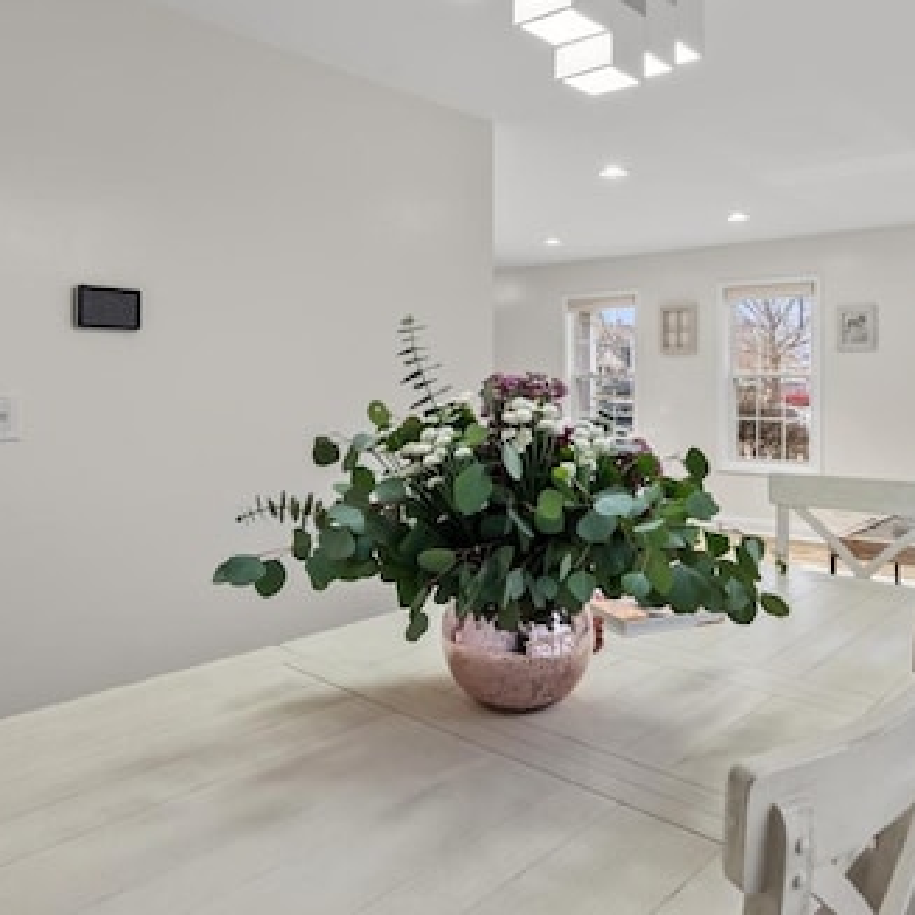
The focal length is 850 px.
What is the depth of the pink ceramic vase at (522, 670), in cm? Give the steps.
Endpoints: (441, 648), (601, 644)
Physical size ~ 22.5 cm
Size in the image = sqrt((601 - 441)**2 + (648 - 644)**2) = 160 px
Depth = focal length * physical size / size in the image = 850 * 22.5 / 160 = 119.5 cm
